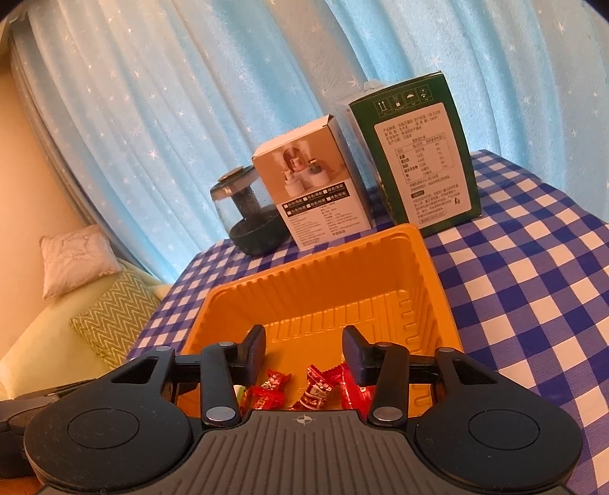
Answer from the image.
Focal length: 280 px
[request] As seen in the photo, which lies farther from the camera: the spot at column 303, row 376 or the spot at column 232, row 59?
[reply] The spot at column 232, row 59
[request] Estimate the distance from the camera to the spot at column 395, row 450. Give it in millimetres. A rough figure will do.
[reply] 45 mm
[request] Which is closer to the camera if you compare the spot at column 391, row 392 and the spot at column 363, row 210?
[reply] The spot at column 391, row 392
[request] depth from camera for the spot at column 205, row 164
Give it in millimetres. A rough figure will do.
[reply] 843 mm
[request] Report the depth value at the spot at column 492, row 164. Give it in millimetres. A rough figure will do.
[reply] 438 mm
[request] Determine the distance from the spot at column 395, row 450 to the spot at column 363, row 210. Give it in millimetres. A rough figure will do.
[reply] 423 mm
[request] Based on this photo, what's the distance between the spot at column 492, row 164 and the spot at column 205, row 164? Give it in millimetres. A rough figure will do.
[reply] 801 mm
